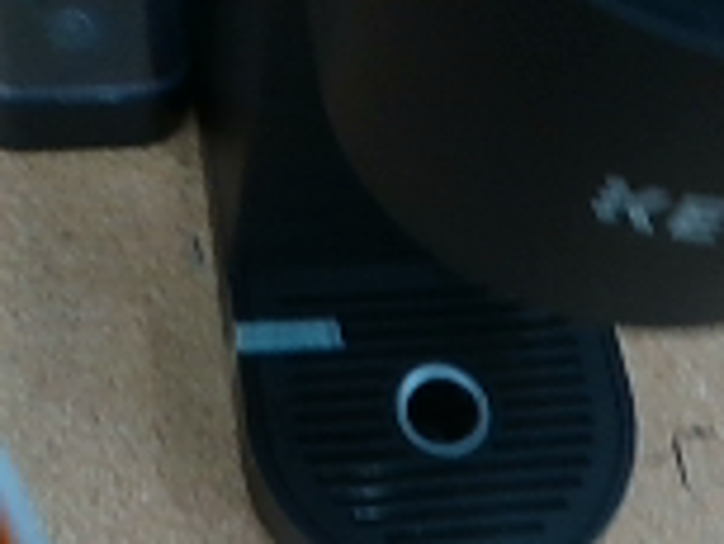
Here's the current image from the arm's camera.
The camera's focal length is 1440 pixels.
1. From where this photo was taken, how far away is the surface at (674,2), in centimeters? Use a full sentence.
In this image, the depth of the surface at (674,2) is roughly 20.1 centimeters.
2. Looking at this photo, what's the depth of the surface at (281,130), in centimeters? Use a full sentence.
The surface at (281,130) lies at roughly 37.9 centimeters from the camera.
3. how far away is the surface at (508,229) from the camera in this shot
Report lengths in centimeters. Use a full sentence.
In this image, the depth of the surface at (508,229) is roughly 24.4 centimeters.
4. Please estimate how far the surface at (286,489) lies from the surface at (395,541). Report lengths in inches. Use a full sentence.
The distance of the surface at (286,489) from the surface at (395,541) is about 1.4 inches.
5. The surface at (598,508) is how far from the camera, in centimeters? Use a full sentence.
The surface at (598,508) is at a depth of 42.5 centimeters.
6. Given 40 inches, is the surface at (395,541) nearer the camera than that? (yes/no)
yes
